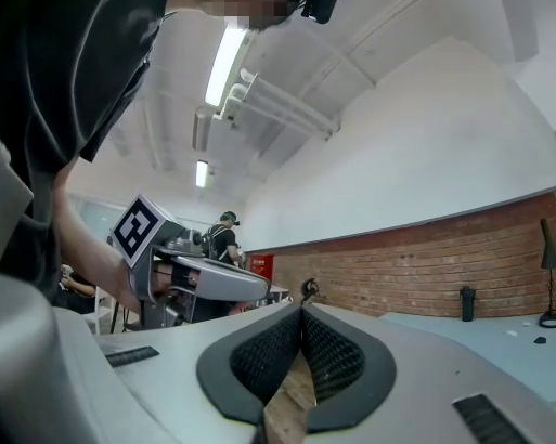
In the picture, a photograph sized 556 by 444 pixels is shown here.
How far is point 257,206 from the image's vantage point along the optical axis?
4169 mm

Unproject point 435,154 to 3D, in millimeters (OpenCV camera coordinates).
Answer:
(1096, -493, 789)

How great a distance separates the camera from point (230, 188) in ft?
14.38

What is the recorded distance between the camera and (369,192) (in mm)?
1295

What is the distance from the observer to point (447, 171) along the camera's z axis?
0.71 metres

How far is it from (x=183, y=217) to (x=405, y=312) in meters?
4.52

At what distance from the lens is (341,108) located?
1795 millimetres

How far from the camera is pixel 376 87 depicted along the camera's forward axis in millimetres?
1391

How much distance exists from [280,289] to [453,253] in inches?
86.08

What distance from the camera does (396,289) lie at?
3.305 ft

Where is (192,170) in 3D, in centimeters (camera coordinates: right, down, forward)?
(-210.7, -122.9, 377.1)

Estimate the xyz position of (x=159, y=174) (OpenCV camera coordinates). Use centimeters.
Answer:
(-290.0, -111.4, 358.3)

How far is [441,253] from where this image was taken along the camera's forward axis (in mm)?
760

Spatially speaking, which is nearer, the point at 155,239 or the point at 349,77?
the point at 155,239

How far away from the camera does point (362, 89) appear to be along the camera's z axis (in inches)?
57.50

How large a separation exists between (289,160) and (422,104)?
236.2cm

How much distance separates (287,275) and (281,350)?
2.50m

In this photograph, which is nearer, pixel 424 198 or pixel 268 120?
pixel 424 198

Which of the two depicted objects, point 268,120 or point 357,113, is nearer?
point 357,113

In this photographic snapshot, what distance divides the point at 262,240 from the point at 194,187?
242.3cm

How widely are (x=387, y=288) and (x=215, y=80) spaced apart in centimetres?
266.4

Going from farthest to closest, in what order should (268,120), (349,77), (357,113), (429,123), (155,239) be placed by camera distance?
(268,120) > (357,113) > (349,77) > (429,123) > (155,239)

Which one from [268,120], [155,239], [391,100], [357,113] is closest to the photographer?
[155,239]
